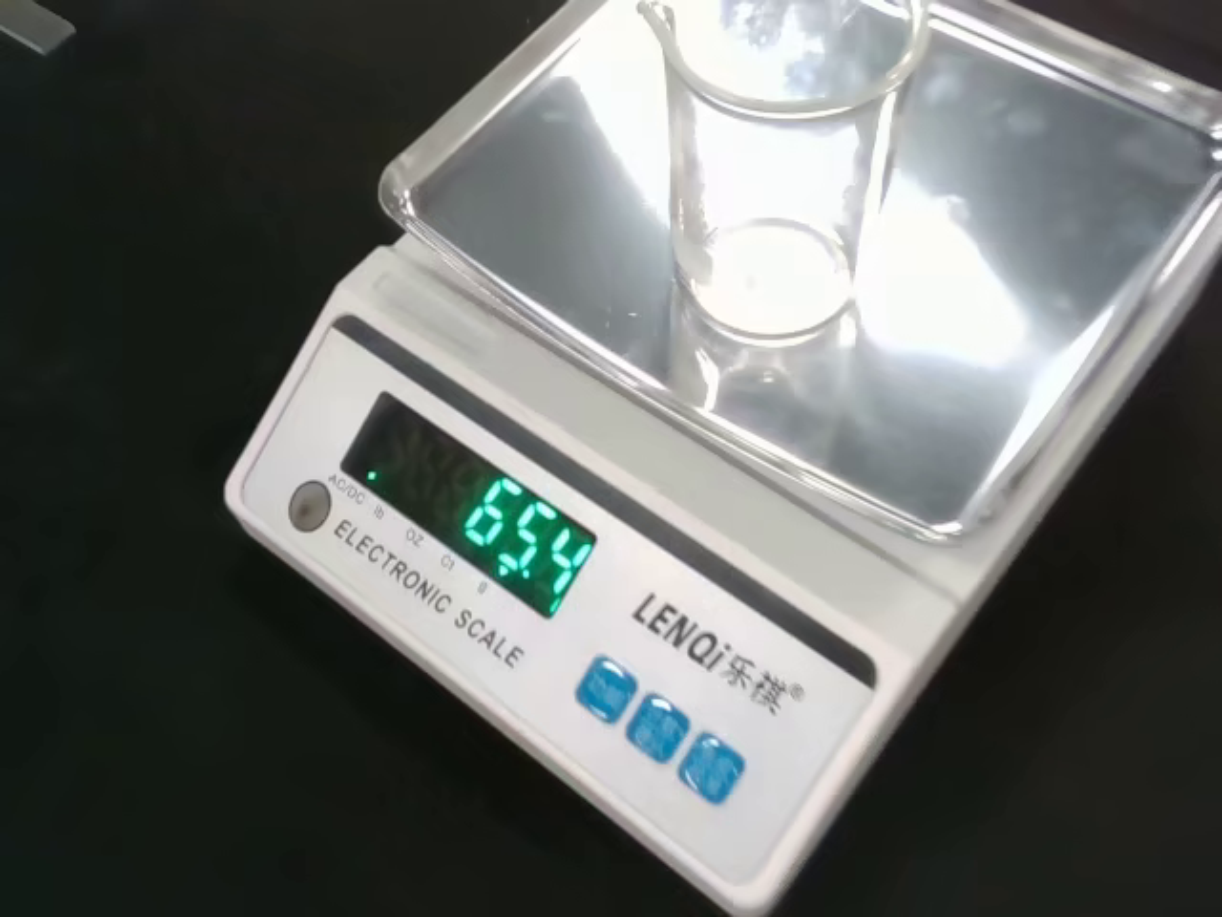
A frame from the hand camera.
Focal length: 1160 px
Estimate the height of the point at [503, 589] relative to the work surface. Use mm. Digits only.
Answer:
34
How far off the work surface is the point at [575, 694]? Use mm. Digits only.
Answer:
28
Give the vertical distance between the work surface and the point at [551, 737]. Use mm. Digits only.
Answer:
23
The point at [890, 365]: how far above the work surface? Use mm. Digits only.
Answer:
71
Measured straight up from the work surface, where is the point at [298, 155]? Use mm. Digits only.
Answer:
0
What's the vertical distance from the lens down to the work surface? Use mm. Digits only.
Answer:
314
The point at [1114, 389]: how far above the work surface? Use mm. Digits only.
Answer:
71
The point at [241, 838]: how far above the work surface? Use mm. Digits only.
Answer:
0
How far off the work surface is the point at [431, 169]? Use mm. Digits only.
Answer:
79
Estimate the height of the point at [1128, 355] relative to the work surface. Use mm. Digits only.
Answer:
72
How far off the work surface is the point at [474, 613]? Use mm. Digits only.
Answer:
29
